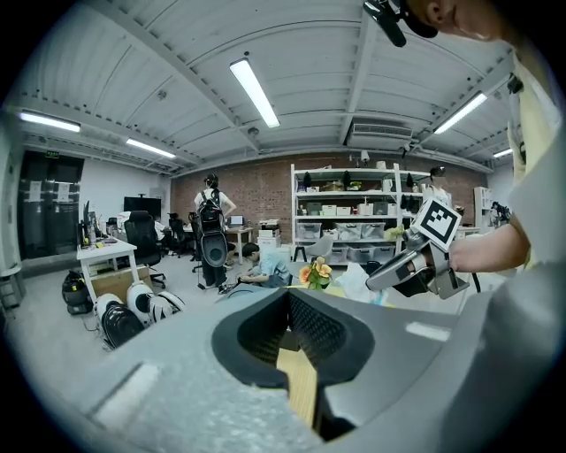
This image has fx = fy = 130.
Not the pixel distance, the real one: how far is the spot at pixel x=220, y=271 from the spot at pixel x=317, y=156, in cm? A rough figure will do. around 308 cm
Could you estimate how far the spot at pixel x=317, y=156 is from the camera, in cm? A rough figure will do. around 292 cm
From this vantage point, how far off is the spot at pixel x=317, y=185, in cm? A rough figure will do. around 287 cm
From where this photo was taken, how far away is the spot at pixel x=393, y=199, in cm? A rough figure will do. around 242 cm
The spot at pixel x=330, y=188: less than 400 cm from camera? yes
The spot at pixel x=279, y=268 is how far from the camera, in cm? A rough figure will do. around 162 cm
